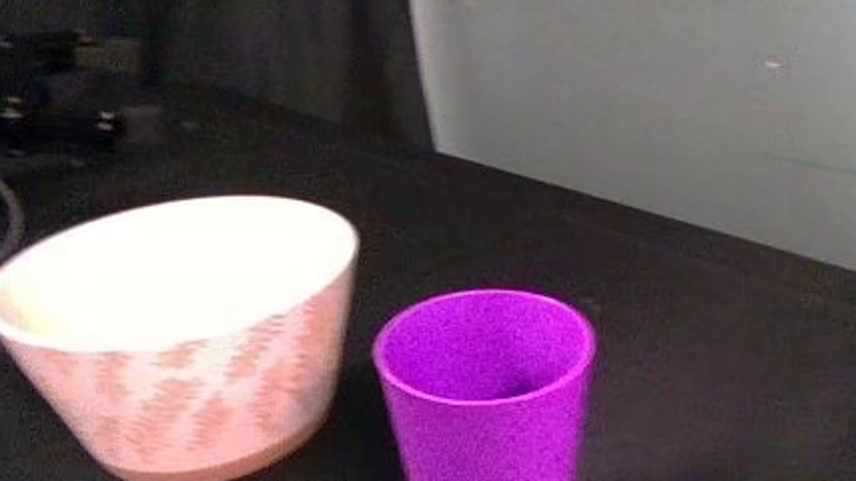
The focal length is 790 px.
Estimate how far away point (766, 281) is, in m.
0.444
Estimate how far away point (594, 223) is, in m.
0.516
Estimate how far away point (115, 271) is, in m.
0.342
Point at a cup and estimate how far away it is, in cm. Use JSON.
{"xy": [486, 437], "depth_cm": 21.7}
